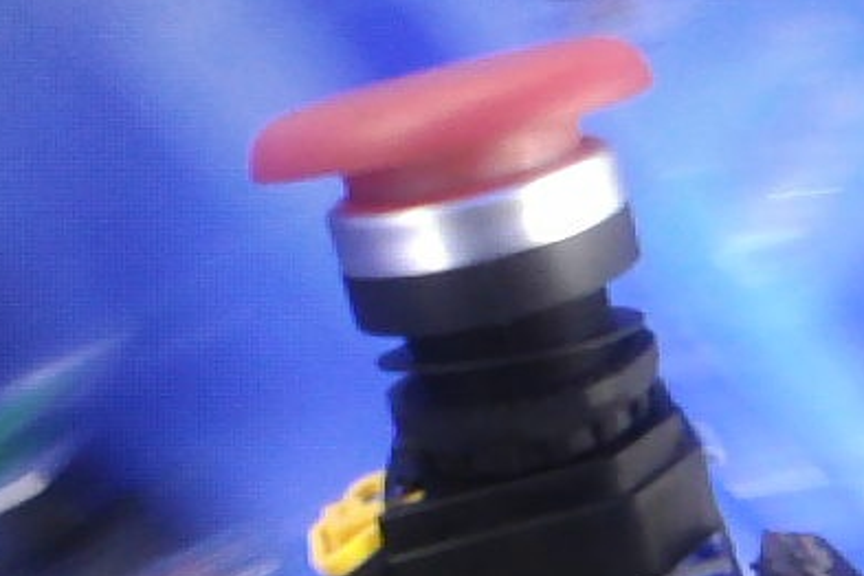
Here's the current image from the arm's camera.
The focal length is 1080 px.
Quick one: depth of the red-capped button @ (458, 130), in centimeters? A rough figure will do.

It's 10 cm away.

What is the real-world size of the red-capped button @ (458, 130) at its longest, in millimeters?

It's about 38 mm long.

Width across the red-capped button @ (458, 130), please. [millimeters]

Roughly 12 mm.

